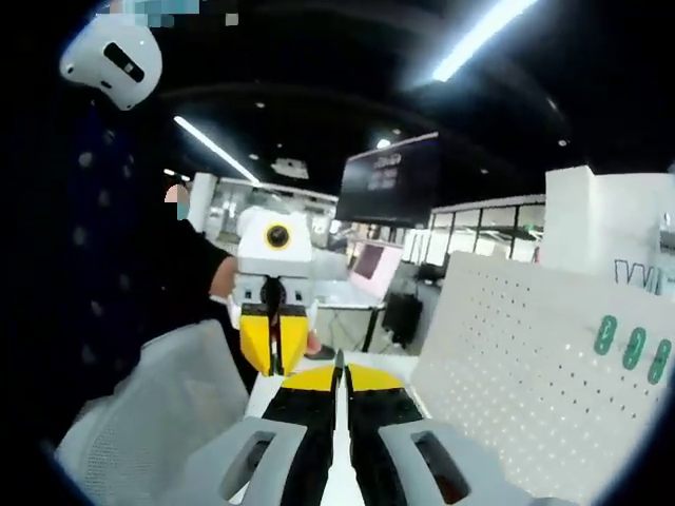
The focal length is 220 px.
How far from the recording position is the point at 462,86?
4.563 feet

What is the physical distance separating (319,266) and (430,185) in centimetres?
370.8

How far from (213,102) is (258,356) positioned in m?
3.40

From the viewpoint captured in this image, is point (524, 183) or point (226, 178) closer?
point (524, 183)

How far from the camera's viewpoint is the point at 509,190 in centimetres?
297.7

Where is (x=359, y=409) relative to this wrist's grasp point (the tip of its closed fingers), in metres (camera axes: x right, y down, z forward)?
(-0.005, -0.003, -0.062)

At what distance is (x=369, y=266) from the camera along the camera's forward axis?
100.1cm

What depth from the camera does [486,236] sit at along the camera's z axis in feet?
12.28

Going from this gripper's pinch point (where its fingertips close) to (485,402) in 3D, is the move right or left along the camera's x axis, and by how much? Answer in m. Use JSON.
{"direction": "right", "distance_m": 0.225}

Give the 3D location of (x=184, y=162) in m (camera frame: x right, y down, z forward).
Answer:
(-4.286, -2.680, 4.536)

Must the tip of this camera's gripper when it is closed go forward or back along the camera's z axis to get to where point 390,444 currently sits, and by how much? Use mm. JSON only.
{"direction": "back", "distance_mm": 83}

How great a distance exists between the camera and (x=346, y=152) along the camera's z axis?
139.76 inches

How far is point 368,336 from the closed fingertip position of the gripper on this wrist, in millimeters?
938

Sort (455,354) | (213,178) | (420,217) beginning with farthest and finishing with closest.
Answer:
(213,178) > (420,217) > (455,354)

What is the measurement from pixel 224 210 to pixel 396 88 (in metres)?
5.85

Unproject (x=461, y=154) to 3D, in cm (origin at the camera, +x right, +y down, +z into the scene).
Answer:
(171.5, -152.8, 260.0)

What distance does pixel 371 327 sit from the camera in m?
1.01

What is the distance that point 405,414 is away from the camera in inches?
2.37

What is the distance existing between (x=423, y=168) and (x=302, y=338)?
2.294 feet

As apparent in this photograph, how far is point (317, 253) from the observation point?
14.073 feet

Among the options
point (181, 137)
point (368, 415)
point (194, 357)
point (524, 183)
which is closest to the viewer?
point (368, 415)

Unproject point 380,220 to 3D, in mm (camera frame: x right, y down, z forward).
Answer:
(146, -152, 825)

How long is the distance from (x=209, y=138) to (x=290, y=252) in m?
4.50

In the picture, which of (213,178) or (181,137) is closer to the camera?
(181,137)

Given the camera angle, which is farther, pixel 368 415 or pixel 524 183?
pixel 524 183

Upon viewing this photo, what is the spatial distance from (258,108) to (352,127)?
51.53 inches

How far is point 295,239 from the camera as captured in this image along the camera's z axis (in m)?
0.22
